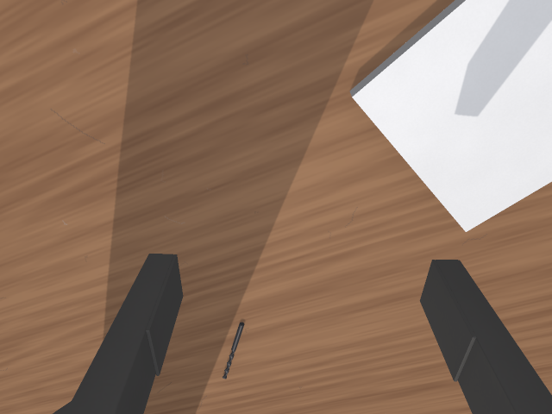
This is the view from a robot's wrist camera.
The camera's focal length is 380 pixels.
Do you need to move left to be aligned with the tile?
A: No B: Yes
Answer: A
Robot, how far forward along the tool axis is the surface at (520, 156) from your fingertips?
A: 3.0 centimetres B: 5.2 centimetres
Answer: B
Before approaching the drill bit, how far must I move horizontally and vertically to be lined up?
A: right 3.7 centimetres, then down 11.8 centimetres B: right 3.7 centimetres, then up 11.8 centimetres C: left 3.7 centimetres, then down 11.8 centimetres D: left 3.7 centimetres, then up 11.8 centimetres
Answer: C
